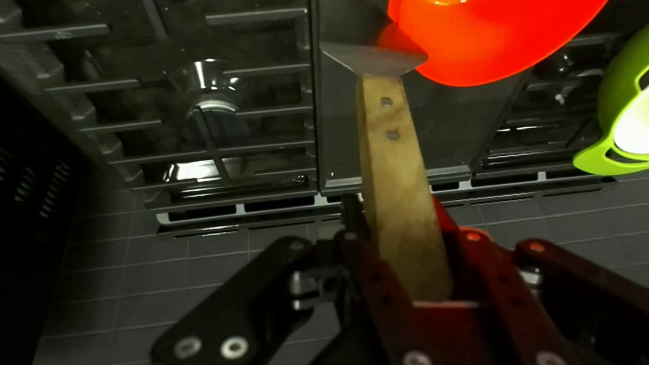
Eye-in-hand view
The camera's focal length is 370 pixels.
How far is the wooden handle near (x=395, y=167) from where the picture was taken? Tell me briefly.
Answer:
Roughly 165 mm.
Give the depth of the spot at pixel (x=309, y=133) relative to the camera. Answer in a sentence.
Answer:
It's roughly 444 mm from the lens.
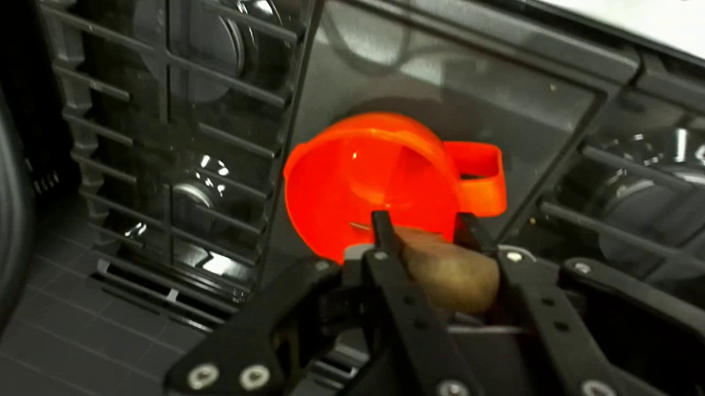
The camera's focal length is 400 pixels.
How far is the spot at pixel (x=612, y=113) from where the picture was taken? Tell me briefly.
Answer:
Roughly 306 mm.
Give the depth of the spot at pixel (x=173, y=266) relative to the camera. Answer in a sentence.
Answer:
It's roughly 583 mm from the lens.
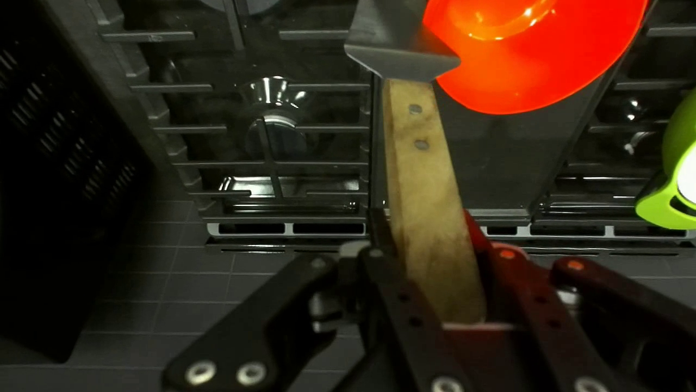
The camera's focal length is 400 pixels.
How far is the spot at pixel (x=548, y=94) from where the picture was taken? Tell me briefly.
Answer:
Roughly 313 mm.
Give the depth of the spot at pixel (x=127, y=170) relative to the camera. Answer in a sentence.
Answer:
It's roughly 576 mm from the lens.
